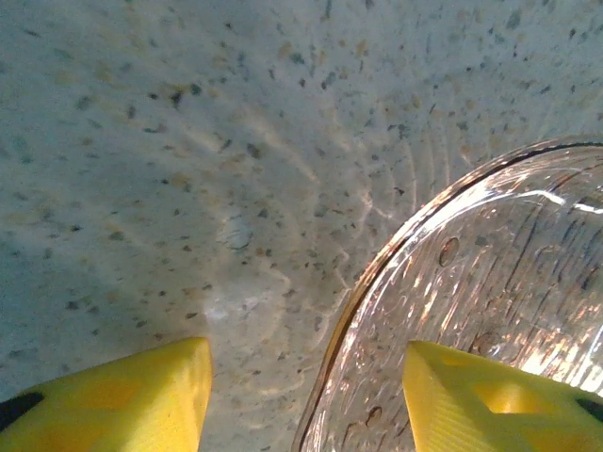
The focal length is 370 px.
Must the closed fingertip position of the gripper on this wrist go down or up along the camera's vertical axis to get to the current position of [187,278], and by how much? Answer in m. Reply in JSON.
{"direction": "up", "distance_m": 0.022}

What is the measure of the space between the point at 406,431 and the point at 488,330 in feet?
0.157

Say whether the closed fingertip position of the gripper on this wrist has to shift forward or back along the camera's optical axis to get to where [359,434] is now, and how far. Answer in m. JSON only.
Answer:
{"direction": "forward", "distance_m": 0.034}

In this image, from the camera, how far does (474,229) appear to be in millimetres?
106

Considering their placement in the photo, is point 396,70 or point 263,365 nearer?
point 396,70

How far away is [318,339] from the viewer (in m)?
0.106

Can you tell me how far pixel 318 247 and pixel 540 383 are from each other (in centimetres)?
5.4

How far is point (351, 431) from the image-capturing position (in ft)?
0.411

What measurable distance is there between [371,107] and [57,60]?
0.206ft

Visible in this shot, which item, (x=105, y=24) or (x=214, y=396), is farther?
(x=214, y=396)

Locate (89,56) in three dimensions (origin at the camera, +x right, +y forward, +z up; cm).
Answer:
(-3.8, 6.6, 3.0)

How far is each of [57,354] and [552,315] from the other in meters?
0.156

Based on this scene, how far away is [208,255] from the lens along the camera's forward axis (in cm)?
8.7

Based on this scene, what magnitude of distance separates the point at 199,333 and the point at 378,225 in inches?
2.13

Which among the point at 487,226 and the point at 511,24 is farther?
the point at 487,226

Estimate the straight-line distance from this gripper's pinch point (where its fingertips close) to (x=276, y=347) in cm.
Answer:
1.3

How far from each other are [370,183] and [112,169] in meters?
0.058

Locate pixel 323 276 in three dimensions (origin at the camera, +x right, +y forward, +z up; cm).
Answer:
(0.6, 9.8, -1.4)

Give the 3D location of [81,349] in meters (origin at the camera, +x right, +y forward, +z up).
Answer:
(-0.052, 0.087, -0.030)

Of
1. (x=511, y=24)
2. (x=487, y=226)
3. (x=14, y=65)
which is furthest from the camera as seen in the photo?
(x=487, y=226)

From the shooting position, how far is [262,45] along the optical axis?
0.073 m

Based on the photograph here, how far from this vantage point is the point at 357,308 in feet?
0.345

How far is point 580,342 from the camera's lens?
0.144 metres

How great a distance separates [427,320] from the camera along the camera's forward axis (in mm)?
115

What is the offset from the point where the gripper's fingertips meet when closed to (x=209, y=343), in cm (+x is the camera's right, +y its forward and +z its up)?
(-2.5, 0.3, 0.3)

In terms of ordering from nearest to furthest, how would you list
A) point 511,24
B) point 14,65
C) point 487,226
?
1. point 14,65
2. point 511,24
3. point 487,226

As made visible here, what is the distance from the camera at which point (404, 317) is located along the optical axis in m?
0.112
